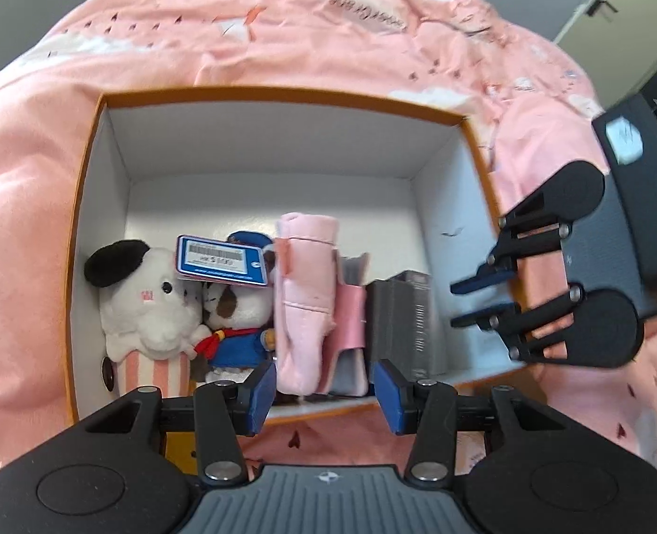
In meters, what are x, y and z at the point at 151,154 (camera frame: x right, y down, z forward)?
(-0.144, -0.093, 0.249)

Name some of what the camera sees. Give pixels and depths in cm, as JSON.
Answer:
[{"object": "grey-and-pink card holder", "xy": [351, 347], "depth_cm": 22.4}, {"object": "blue tag", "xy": [217, 262], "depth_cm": 21.7}, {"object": "pink pouch", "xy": [304, 300], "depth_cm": 21.2}, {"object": "box floor", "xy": [278, 201], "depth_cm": 32.1}, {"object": "pink patterned bedspread", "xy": [278, 32], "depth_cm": 43.5}, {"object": "white plush dog", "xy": [149, 310], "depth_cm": 19.1}]

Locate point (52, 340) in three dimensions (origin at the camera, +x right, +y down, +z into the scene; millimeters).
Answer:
(-156, 40, 148)

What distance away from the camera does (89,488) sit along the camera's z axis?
0.143 feet

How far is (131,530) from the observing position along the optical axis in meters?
0.037

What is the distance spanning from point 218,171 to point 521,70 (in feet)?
2.955

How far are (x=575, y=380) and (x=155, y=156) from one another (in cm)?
43.6

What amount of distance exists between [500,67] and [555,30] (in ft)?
5.084

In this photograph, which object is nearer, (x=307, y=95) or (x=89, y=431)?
(x=89, y=431)

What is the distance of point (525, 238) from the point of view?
204 mm

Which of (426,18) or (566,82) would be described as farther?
(566,82)

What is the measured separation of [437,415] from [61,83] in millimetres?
344

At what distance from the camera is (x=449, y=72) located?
53.7 centimetres

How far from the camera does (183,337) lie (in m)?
0.201

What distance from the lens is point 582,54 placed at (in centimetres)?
146.3

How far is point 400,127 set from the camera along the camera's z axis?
0.277 metres

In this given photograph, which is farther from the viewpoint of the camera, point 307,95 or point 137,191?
point 137,191

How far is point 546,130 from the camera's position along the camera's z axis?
43.9 centimetres
